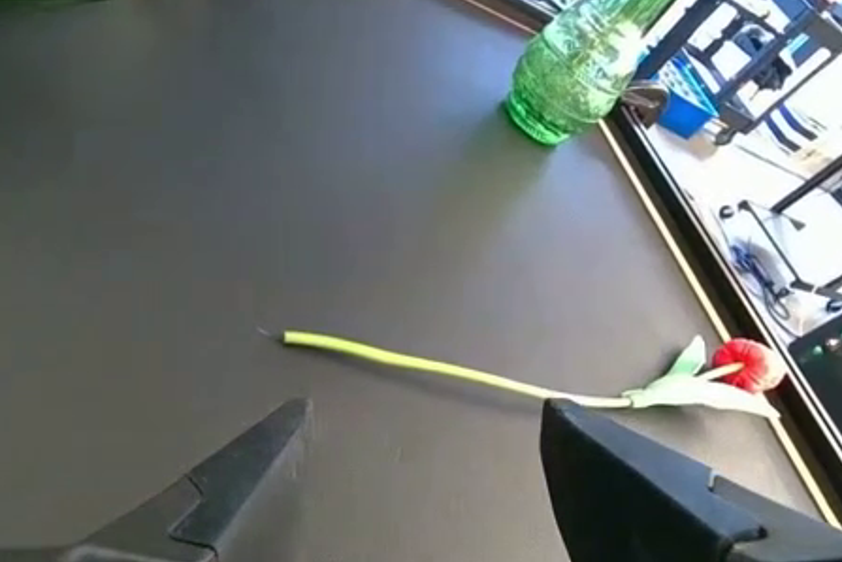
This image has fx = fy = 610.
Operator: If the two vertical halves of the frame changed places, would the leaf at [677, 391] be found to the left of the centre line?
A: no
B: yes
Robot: B: yes
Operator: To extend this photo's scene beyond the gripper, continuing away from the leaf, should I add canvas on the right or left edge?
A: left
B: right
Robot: A: left
